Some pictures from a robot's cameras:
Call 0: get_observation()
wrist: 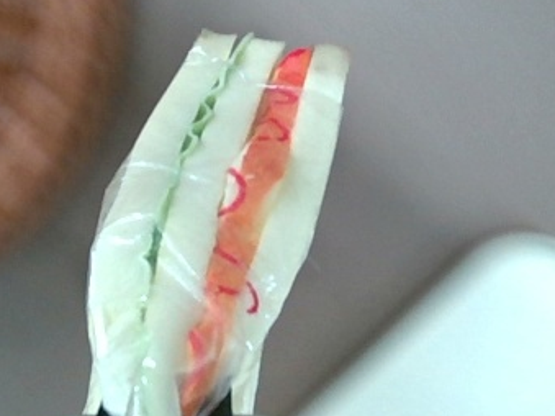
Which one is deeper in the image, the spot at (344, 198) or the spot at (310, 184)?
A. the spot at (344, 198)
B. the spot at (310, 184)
A
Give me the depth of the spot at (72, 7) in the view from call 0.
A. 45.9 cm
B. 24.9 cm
B
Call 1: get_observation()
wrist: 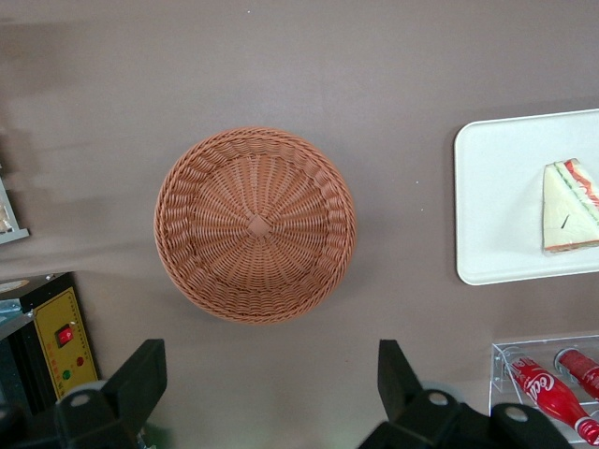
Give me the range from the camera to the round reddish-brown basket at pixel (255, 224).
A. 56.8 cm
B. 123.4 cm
A
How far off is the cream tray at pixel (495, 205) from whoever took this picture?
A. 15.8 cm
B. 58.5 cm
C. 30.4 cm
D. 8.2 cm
B
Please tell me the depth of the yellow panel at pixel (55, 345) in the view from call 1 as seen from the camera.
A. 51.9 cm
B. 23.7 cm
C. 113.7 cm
A
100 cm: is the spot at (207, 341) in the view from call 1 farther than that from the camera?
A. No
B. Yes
A
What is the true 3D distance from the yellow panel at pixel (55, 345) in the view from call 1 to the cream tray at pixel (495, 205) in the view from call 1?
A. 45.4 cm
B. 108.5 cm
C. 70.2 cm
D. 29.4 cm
C
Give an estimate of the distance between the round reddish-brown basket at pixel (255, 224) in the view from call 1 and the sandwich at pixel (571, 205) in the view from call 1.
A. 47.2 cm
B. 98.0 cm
A
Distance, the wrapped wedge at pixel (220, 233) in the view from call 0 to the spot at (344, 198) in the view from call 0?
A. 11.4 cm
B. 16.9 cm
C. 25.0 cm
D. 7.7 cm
B
